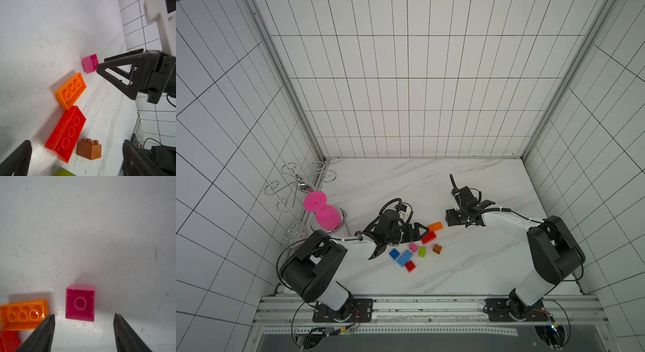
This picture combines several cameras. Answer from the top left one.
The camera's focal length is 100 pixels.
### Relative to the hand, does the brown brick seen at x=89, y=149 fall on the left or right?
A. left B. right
B

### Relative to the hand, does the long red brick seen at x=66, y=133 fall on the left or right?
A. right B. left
B

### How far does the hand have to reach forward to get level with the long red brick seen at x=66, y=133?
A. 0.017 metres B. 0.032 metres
B

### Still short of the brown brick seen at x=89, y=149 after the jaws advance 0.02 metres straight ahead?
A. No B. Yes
B

